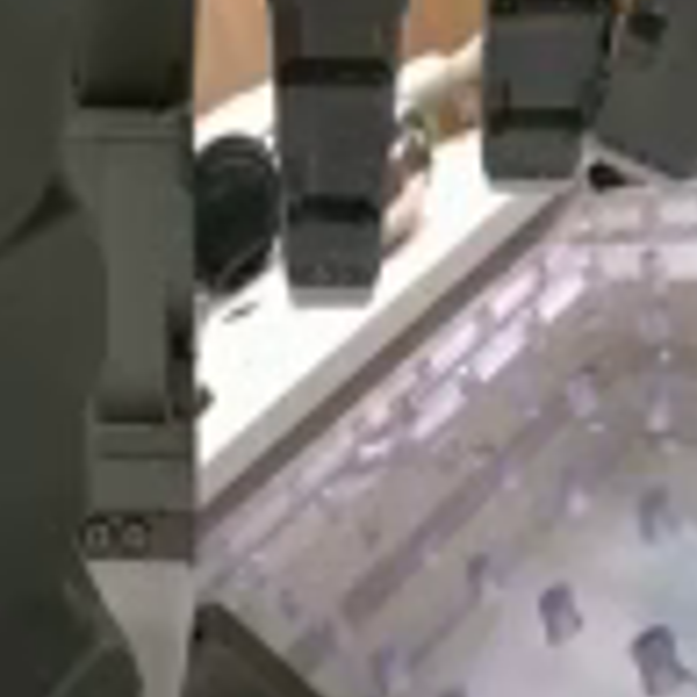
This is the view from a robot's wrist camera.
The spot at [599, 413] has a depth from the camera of 232 millimeters.
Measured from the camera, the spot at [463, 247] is 662 millimeters away.
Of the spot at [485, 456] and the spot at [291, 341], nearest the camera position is the spot at [485, 456].
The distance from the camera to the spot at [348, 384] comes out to 633 millimeters.
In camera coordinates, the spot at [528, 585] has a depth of 192 millimeters.
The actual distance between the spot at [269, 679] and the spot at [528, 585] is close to 53 millimeters.
